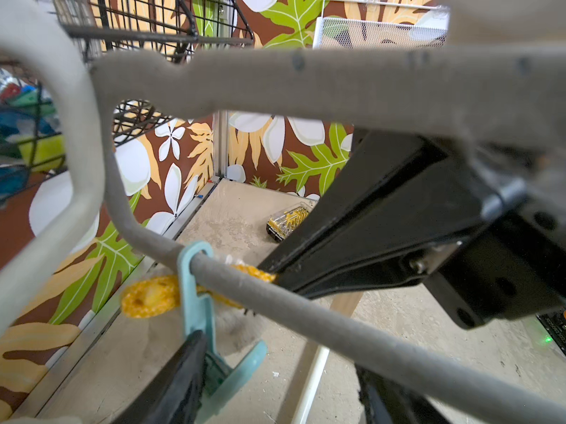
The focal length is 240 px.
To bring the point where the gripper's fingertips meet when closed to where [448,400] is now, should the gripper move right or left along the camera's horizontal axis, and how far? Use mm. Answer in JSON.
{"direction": "right", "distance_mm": 42}

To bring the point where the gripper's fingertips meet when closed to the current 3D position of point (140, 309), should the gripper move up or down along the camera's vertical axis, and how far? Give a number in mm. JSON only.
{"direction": "up", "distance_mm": 17}

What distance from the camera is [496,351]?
1.261 feet

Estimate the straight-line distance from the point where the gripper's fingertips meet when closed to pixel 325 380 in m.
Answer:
0.269

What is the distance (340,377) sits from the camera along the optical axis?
0.315m

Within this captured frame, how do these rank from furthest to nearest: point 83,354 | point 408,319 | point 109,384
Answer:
point 408,319 > point 83,354 > point 109,384

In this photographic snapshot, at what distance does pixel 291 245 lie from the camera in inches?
3.39

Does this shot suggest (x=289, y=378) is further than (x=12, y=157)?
Yes

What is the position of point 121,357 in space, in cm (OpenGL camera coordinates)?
(-19.7, -16.6, -29.2)

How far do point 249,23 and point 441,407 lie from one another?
0.659 m

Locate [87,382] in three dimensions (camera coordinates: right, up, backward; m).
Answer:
(-0.218, -0.179, -0.268)

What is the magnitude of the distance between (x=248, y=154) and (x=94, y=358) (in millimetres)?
528

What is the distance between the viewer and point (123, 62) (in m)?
0.063

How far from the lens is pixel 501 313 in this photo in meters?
0.091

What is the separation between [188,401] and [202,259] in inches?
1.78

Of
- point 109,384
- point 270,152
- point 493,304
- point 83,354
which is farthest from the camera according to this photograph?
point 270,152

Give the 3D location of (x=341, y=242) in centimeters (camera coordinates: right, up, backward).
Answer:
(1.9, -1.0, -7.9)

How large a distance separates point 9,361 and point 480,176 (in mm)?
403

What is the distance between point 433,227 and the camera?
0.069m

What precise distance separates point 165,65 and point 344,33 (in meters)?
0.560

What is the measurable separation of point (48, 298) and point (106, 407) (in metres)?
0.129

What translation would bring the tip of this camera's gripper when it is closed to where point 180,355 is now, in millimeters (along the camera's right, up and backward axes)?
(-34, 5, 17)

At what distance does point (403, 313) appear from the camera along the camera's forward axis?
1.343ft

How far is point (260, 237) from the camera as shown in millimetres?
493

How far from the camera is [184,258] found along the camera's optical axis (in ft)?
0.266

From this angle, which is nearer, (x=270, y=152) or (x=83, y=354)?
(x=83, y=354)
